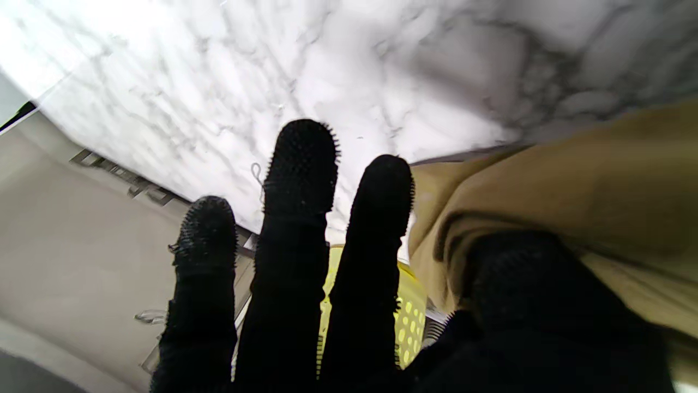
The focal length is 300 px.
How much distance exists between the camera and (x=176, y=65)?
0.802ft

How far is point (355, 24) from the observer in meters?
0.152

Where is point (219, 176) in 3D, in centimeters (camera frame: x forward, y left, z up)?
(41.0, 16.6, 3.4)

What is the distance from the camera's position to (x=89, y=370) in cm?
44.3

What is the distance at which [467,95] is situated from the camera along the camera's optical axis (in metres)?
0.158

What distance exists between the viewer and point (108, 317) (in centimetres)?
47.7

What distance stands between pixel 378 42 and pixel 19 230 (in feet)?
2.188

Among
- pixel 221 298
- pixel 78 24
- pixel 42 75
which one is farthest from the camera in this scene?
pixel 42 75

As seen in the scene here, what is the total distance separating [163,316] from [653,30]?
622 millimetres

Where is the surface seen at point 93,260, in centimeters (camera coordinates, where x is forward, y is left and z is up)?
(50.4, 42.2, -10.2)

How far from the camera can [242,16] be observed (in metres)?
0.177

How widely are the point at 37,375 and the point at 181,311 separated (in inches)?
22.06

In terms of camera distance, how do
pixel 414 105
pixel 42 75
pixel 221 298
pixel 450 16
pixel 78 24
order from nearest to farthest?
pixel 221 298, pixel 450 16, pixel 414 105, pixel 78 24, pixel 42 75

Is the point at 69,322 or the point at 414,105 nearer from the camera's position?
the point at 414,105

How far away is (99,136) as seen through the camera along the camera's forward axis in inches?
19.63

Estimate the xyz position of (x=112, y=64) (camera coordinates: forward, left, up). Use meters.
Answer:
(0.287, 0.222, 0.133)

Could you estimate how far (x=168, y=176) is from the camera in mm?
515

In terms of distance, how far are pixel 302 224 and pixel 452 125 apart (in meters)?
0.129

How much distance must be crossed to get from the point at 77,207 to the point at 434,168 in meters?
0.632

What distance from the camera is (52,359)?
0.437m

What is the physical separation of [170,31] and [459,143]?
218mm

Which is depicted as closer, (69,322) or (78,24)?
(78,24)

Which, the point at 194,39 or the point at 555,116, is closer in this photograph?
the point at 555,116
